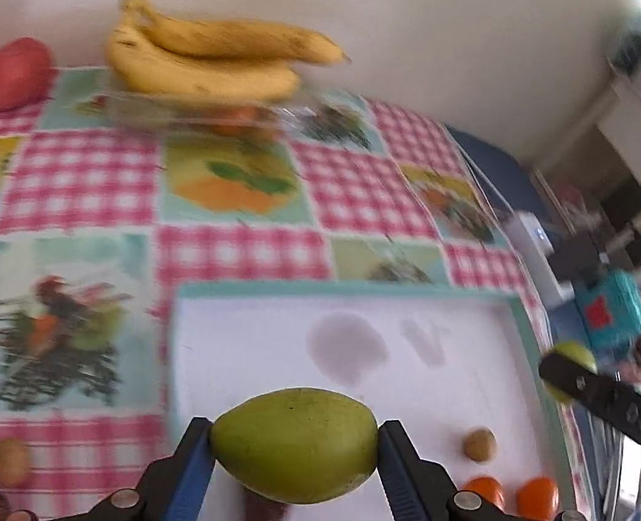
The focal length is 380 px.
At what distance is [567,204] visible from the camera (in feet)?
1.819

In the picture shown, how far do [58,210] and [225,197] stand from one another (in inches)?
4.77

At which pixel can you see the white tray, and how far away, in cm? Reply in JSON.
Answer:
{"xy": [500, 317], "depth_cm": 31.8}

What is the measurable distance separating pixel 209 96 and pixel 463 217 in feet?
0.899

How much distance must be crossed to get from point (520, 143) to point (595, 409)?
1.968ft

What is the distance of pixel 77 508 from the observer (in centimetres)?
12.8

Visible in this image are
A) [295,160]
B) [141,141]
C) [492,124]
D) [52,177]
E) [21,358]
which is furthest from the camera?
[492,124]

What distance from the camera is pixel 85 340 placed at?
0.180 m

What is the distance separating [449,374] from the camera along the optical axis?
0.262 metres

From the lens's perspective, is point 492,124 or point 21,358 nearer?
point 21,358

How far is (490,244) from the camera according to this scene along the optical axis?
1.215ft

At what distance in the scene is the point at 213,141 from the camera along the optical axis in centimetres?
30.8

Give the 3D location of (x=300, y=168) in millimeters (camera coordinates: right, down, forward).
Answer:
(-17, -81, 323)

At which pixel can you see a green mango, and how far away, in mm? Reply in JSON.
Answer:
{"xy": [295, 444], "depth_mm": 93}

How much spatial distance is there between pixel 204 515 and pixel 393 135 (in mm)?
423

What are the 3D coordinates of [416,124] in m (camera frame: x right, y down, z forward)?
(0.127, -0.183, 0.470)

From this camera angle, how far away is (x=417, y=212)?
0.346m

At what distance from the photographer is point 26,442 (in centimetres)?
13.5

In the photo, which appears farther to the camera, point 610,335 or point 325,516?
point 610,335
